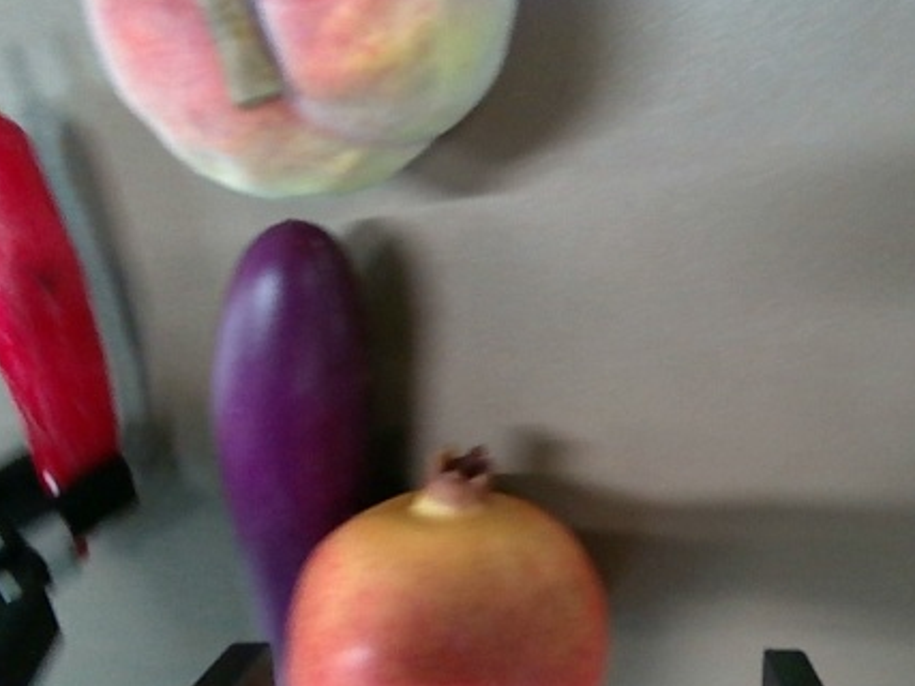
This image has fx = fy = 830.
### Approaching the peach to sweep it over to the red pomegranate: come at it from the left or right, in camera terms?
Left.

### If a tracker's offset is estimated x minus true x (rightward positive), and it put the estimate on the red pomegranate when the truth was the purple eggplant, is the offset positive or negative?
Positive.

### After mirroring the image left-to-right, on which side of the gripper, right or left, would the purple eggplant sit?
Right.

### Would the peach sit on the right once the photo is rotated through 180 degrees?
Yes.

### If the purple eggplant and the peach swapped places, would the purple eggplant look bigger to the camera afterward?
Yes.

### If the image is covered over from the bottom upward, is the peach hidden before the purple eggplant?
No.

